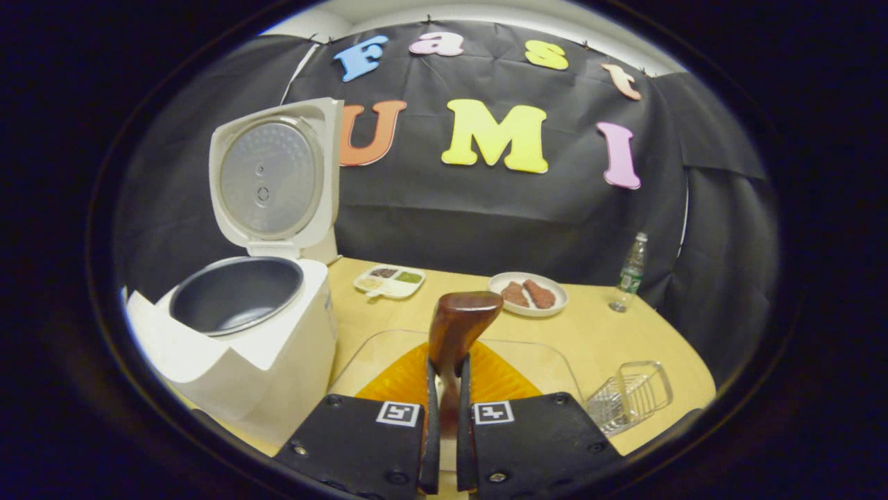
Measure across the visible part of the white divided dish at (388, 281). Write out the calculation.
Actual span ≈ 17.8 cm
Opposite edges: (355, 279), (422, 284)
Span in pixels = √((422 − 355)² + (284 − 279)²) = 67 px
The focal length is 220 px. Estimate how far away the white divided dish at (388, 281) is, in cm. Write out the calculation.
Distance from the camera = focal length × actual span ÷ span in pixels = 220 × 17.8 ÷ 67 = 58.4 cm
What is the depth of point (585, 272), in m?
0.711
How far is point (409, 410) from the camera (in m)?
0.061
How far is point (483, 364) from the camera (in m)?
0.107
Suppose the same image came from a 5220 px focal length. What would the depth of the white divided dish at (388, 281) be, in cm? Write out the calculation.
Distance from the camera = focal length × actual span ÷ span in pixels = 5220 × 17.8 ÷ 67 = 1386.8 cm
